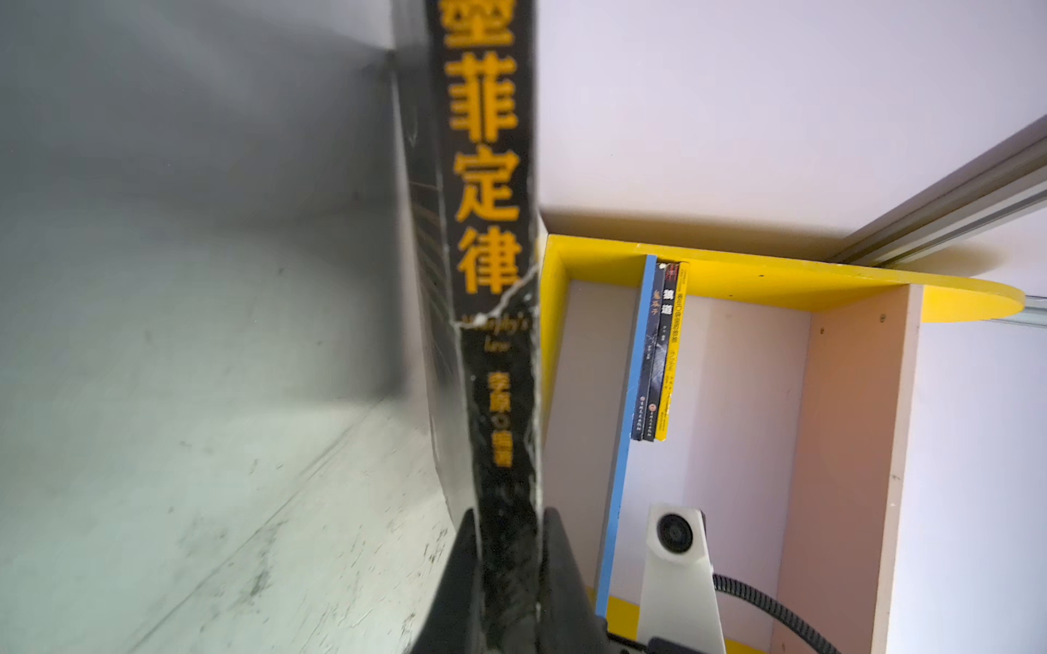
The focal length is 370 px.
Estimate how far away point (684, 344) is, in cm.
61.8
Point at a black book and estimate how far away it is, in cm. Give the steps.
Pixel: (671, 266)
Endpoints: (648, 440), (672, 263)
Size in pixels = √((672 − 648)² + (440 − 263)²) = 179 px
Actual size ≈ 20.5 cm
Depth = focal length × actual size ÷ size in pixels = 370 × 20.5 ÷ 179 = 42.4 cm
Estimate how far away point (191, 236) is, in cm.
9.6
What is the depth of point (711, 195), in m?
0.40
